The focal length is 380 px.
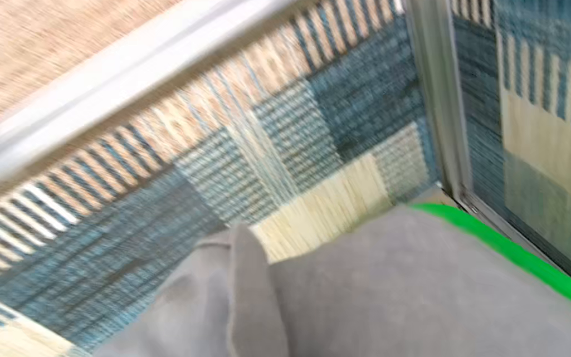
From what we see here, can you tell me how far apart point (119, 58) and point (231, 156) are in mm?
169

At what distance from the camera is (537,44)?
11.84 inches

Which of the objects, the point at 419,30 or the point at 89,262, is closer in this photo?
the point at 419,30

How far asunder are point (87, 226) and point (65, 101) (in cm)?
16.6

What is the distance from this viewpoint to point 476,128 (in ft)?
1.50

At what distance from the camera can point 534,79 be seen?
1.067 ft

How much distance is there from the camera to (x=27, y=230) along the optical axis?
1.309ft

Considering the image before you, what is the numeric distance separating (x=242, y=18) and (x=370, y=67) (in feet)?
0.59

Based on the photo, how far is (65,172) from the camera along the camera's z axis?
37.9 cm

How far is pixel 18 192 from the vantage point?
14.69 inches

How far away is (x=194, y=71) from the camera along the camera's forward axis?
1.199 feet

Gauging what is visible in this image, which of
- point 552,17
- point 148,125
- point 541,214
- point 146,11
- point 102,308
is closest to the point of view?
point 552,17

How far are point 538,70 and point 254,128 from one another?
276 mm

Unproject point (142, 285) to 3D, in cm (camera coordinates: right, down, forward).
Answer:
(-18.6, 13.0, 49.7)

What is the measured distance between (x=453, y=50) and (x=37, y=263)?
513 mm

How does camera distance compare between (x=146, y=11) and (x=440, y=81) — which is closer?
(x=146, y=11)

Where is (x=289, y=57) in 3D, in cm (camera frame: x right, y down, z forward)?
(0.5, -11.9, 39.1)

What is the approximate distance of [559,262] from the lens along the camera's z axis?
44.2 cm

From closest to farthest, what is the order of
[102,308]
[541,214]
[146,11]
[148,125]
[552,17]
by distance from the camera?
[552,17]
[146,11]
[148,125]
[541,214]
[102,308]

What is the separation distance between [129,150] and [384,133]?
309mm

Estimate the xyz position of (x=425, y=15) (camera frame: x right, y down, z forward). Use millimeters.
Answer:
(147, -161, 389)

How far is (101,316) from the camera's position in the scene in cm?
50.0

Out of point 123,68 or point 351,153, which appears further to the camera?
point 351,153
